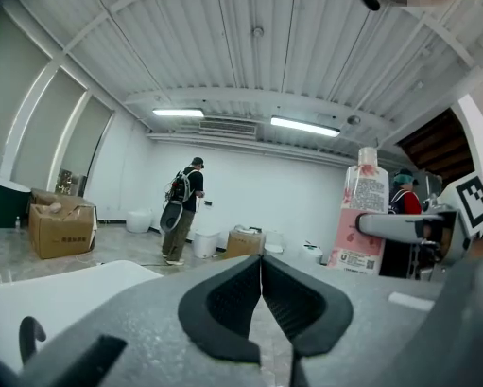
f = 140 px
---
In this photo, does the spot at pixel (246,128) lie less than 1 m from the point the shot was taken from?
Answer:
No
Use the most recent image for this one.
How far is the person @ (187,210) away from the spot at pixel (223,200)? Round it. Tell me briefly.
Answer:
Roughly 1.4 m in a straight line.
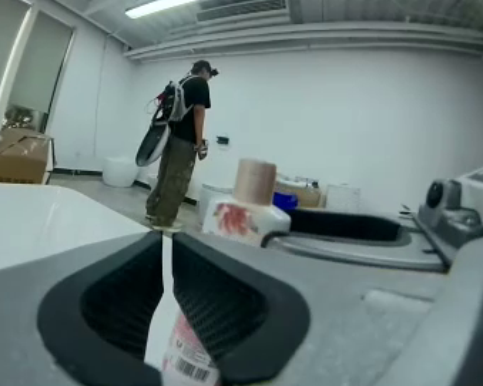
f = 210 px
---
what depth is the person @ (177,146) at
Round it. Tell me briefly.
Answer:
Its depth is about 1.9 m.
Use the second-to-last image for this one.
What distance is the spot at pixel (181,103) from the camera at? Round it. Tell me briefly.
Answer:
Its depth is about 2.7 m.
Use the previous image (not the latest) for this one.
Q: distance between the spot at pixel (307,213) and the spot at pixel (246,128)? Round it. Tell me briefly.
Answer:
2.4 m
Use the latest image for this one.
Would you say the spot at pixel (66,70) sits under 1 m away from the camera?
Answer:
No
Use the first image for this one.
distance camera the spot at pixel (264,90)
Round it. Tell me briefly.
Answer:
1.9 m or so.
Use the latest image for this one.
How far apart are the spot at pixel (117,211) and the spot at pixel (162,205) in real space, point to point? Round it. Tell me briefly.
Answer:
Looks like 0.6 m.
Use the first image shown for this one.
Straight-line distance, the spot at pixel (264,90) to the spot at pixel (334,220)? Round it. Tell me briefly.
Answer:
Straight line: 3.3 m.
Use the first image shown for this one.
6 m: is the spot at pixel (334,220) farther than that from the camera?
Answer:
No
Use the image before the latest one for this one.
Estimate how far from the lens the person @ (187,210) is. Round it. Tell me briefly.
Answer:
Estimated at 2.2 m.
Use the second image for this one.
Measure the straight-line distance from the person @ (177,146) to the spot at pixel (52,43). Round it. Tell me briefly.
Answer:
About 2.9 m.
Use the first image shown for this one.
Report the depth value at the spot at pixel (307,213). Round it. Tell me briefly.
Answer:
Somewhere near 3.2 m.
